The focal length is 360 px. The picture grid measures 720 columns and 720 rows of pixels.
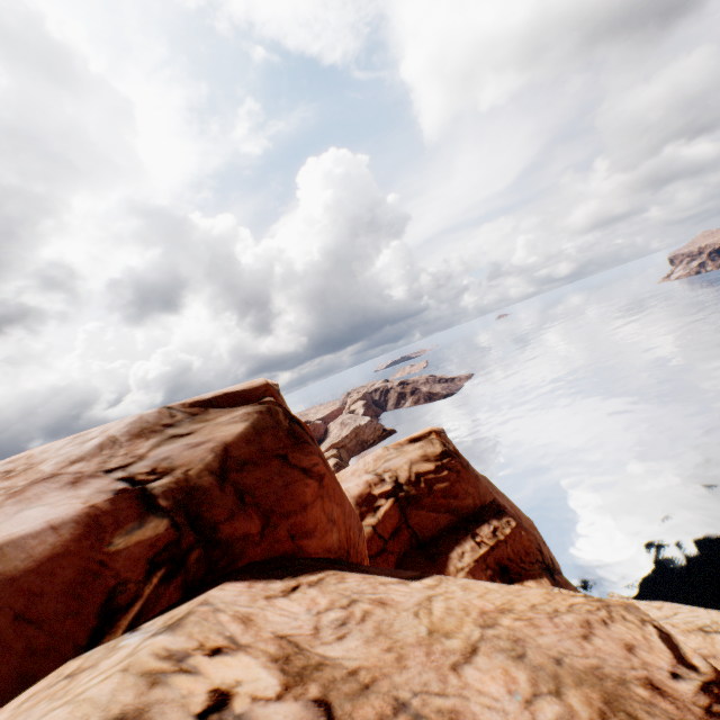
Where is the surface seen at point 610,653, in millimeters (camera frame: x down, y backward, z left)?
(4388, -5391, -3748)

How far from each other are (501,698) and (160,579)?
498cm

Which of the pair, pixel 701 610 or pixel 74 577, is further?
pixel 701 610

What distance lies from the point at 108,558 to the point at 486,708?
5555 millimetres

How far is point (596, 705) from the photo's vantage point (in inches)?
173

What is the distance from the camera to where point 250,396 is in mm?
11328

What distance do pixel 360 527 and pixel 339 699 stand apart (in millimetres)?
7423

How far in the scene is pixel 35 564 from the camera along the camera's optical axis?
5.06 meters

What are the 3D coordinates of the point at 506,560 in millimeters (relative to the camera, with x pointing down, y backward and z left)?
(11052, -19812, -8080)

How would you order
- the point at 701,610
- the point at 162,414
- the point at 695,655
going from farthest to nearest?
the point at 701,610 → the point at 162,414 → the point at 695,655

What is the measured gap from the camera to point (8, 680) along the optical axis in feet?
13.3

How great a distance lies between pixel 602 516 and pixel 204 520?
1867 inches

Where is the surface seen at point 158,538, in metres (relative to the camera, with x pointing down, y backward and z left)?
(3.02, -6.09, 3.42)

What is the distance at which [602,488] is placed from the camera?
45.1 metres

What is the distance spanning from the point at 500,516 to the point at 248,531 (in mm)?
19486

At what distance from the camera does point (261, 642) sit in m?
4.55

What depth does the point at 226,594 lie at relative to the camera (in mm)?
5582

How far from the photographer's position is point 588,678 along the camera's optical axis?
4797 millimetres

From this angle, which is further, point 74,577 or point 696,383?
point 696,383

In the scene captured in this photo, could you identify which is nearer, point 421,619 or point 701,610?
point 421,619

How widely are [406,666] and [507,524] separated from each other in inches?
776

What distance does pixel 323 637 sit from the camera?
16.1ft

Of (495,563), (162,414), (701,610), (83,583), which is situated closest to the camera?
(83,583)
